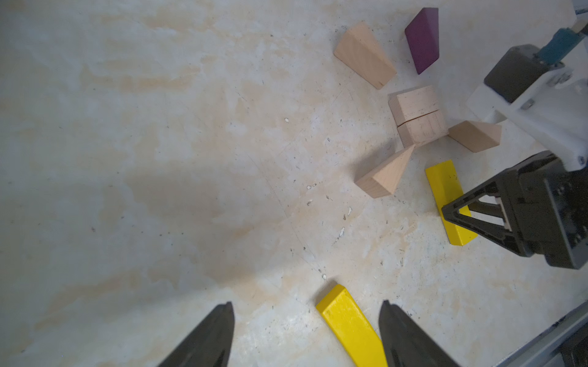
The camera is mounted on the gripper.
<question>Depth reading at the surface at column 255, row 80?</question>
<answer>Approx. 18.6 cm</answer>
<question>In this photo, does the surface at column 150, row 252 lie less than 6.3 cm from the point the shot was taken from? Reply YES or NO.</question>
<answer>NO</answer>
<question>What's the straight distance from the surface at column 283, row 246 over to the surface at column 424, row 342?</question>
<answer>Approx. 12.1 cm</answer>
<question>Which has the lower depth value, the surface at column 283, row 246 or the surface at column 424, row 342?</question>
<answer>The surface at column 424, row 342</answer>
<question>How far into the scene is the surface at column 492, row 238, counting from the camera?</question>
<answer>Approx. 18.2 cm</answer>
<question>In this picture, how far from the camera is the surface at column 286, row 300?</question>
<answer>Approx. 17.1 cm</answer>
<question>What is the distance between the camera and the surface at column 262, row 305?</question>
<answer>Approx. 16.5 cm</answer>
